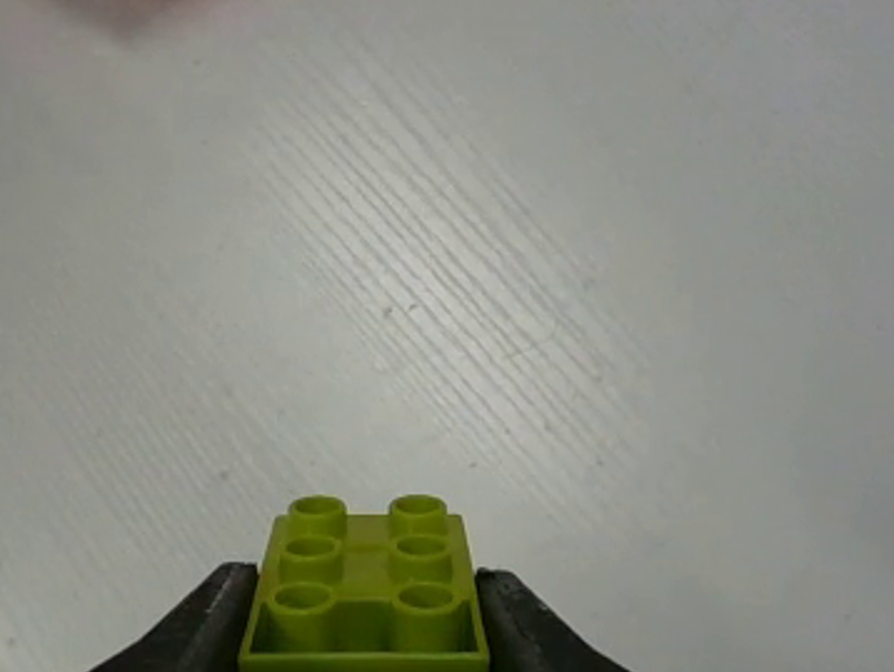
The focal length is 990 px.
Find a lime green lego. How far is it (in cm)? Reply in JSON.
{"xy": [363, 635], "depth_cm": 13.0}
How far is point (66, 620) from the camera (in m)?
0.27
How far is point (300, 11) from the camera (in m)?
0.32
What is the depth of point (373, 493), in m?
0.28
